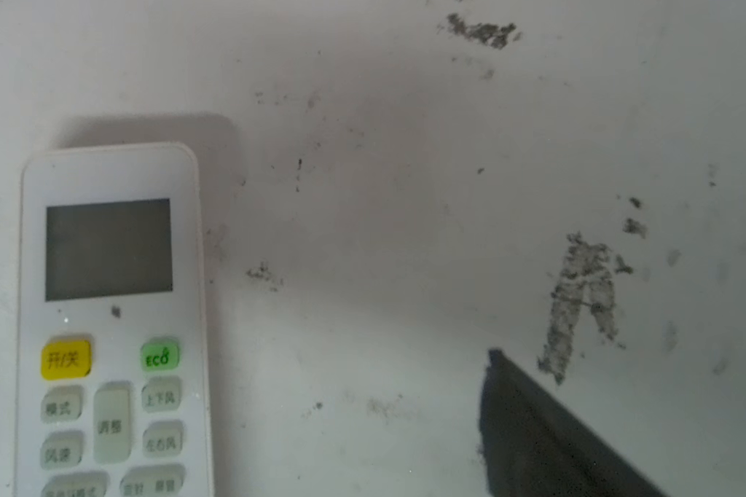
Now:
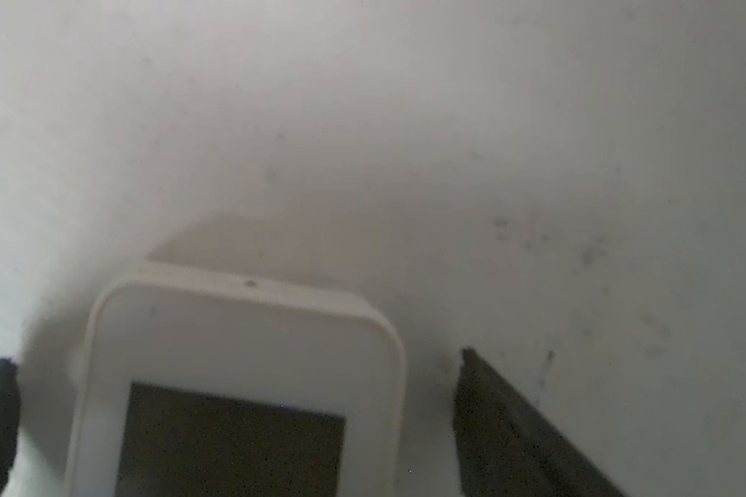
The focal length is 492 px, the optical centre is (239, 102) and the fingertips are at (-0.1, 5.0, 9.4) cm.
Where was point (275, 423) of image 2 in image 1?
[131, 210]
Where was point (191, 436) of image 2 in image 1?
[85, 230]
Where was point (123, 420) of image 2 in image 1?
[44, 229]
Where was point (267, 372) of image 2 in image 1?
[122, 184]
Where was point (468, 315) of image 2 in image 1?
[250, 151]
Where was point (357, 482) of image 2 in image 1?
[181, 233]
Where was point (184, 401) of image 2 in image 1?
[78, 210]
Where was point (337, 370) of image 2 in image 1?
[161, 173]
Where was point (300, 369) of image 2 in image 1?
[140, 178]
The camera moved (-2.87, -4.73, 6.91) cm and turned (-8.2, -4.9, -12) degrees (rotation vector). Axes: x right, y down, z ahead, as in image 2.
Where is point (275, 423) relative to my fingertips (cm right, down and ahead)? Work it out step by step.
Match in image 1: (131, 210)
Lens distortion: small
With the camera's turn undone = (131, 210) rotated by (8.2, 4.9, 12) degrees = (164, 118)
Parallax in y = 118 − 423 = -305 px
Pixels from centre = 118 − 102 = 16 px
Depth = (focal length × move down − pixels from centre × move ahead) / parallax = (492 × (-4.73) − 16 × 6.91) / (-305) = (-2327.16 − 110.56) / (-305) = -2437.72 / (-305) = 8.0 cm
Right of the camera ≈ 0.6 cm
Down from the camera ≈ 4.9 cm
Offset = (right, down, depth) − fingertips = (0.6, 4.9, 8.0) − (-0.1, 5.0, 9.4) = (0.7, -0.1, -1.4) cm
Would closing now pinch that exact spot? yes
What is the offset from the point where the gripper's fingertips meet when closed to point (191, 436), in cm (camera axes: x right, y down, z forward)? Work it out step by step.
Match in image 1: (85, 230)
Lens distortion: small
With the camera's turn undone = (85, 230) rotated by (8.2, 4.9, 12) degrees = (118, 127)
Parallax in y = 127 − 436 = -309 px
Pixels from centre = 127 − 102 = 25 px
Depth = (focal length × move down − pixels from centre × move ahead) / parallax = (492 × (-4.73) − 25 × 6.91) / (-309) = (-2327.16 − 172.75) / (-309) = -2499.91 / (-309) = 8.1 cm
Right of the camera ≈ -0.8 cm
Down from the camera ≈ 5.2 cm
Offset = (right, down, depth) − fingertips = (-0.8, 5.2, 8.1) − (-0.1, 5.0, 9.4) = (-0.7, 0.2, -1.3) cm
Would closing now pinch that exact spot? yes
